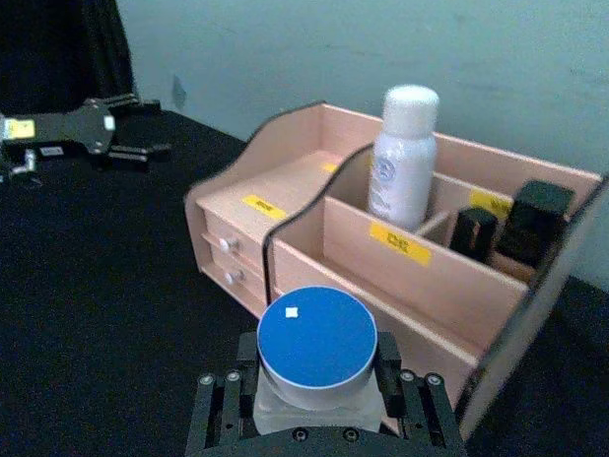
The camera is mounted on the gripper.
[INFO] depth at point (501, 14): 13.7 in
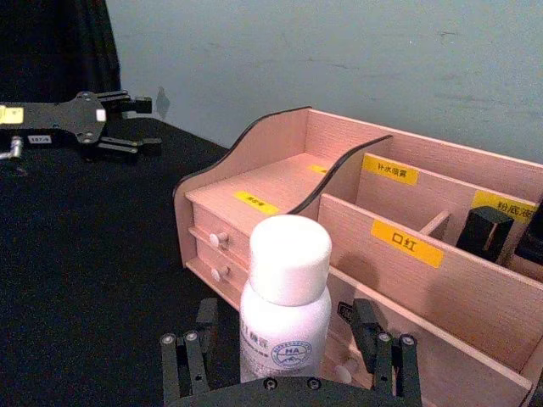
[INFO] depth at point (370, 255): 10.0 in
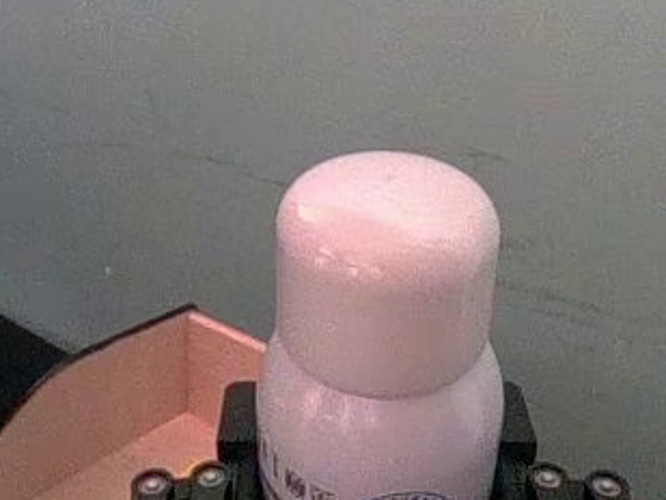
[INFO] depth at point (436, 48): 15.3 in
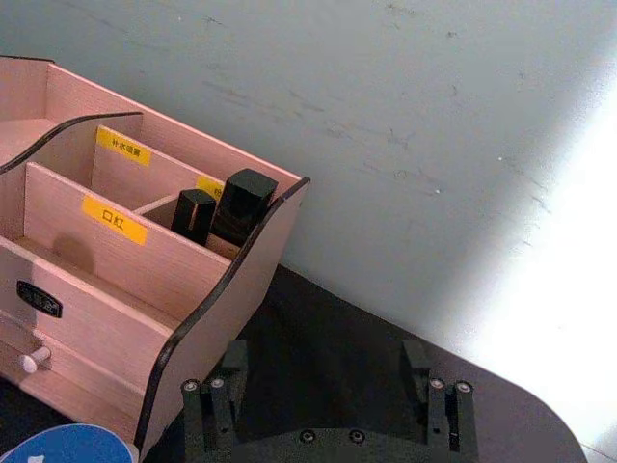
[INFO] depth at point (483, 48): 12.8 in
